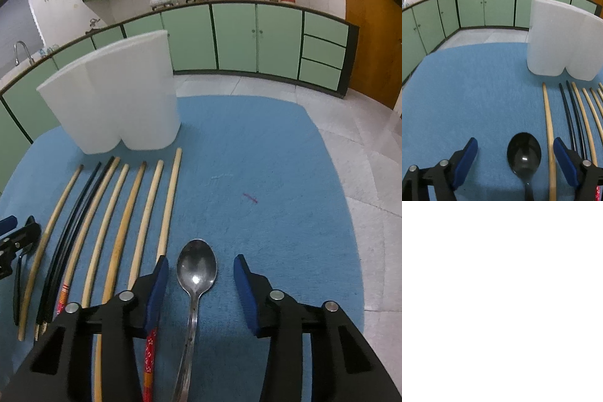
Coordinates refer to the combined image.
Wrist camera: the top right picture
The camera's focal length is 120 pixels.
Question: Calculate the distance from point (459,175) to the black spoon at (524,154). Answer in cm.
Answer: About 5.6 centimeters apart.

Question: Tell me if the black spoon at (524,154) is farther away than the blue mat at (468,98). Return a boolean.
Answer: False

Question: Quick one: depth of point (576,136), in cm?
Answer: The depth is 11.7 centimeters.

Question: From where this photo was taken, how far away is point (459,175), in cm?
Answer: Point (459,175) sits about 6.8 centimeters away.

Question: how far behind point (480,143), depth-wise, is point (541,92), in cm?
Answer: It's 3.9 centimeters farther away.

